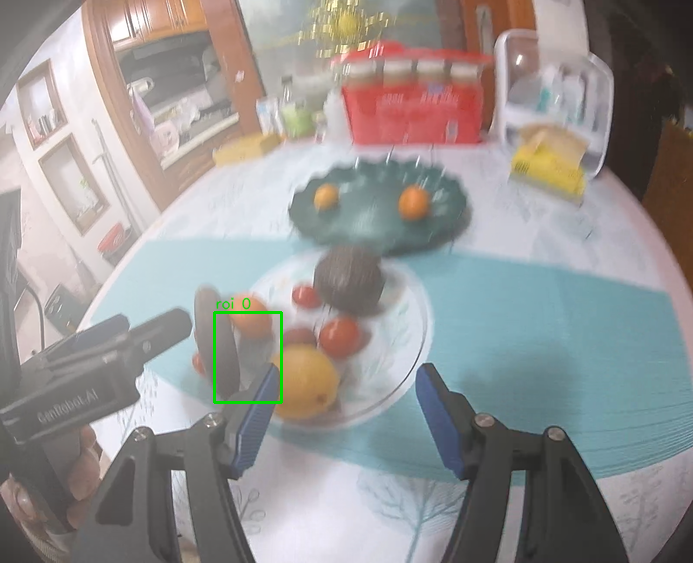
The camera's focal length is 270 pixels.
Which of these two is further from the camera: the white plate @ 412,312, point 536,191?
When the white plate @ 412,312 and point 536,191 are compared by camera distance, the farther is point 536,191.

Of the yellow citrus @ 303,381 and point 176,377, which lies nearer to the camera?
For the yellow citrus @ 303,381 versus point 176,377, closer to the camera is the yellow citrus @ 303,381.

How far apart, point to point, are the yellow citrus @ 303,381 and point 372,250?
The direct distance between the yellow citrus @ 303,381 and point 372,250 works out to 16.1cm.

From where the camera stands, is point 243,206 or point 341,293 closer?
Out of point 243,206 and point 341,293, closest to the camera is point 341,293.

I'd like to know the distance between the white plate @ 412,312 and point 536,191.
Point 536,191 lies at a distance from the white plate @ 412,312 of about 32.6cm.

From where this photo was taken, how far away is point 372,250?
Point 372,250 has a depth from the camera of 27.3cm.

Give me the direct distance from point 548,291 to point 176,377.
Point 548,291 and point 176,377 sit about 40.6cm from each other.

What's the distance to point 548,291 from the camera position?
The image puts point 548,291 at a depth of 21.9cm.

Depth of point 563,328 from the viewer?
Measured from the camera, point 563,328 is 19.1cm away.

